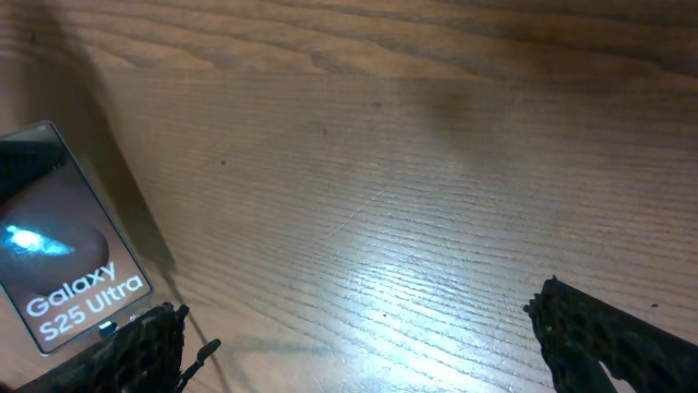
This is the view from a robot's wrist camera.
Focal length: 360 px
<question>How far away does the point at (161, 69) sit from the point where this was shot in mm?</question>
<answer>274 mm.</answer>
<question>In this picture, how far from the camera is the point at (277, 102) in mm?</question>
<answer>236 mm.</answer>
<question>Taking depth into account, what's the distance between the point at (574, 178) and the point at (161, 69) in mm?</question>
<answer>289 mm.</answer>
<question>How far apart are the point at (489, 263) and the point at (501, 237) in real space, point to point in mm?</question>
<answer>16 mm.</answer>
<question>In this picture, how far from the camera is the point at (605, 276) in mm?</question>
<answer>174 mm.</answer>
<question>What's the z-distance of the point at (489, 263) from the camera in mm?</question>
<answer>194 mm.</answer>
